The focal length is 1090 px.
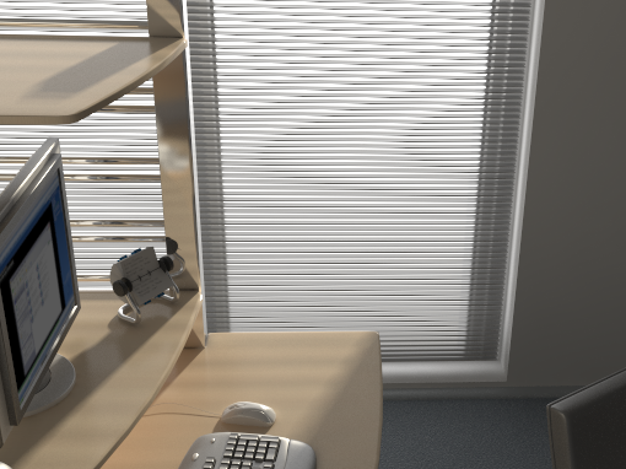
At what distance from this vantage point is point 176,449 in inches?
88.7

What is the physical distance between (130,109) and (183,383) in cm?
61

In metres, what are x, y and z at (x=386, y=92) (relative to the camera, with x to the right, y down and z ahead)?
(0.22, -0.43, 3.33)

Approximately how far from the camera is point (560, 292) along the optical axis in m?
3.54

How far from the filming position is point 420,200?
346 cm

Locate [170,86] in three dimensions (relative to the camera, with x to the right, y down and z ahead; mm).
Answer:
(-293, -305, 2339)

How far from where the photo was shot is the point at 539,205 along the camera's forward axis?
3400 mm

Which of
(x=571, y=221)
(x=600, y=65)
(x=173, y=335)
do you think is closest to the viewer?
(x=173, y=335)

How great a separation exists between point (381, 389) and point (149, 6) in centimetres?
95

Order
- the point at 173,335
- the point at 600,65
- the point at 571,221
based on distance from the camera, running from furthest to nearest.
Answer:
the point at 571,221, the point at 600,65, the point at 173,335

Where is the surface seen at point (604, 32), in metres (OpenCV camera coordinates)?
(0.85, -0.59, 3.16)

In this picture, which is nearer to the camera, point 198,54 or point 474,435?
point 198,54

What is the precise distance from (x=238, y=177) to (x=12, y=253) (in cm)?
151

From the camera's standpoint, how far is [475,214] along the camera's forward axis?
350 centimetres

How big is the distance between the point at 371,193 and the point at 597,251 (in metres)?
0.76

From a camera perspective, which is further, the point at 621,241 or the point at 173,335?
the point at 621,241

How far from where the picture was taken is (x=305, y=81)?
3293mm

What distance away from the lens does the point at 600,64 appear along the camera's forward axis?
320 centimetres

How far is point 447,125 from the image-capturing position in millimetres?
3364

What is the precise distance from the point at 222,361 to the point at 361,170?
1055 millimetres

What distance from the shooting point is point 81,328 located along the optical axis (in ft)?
7.84

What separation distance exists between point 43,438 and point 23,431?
47mm
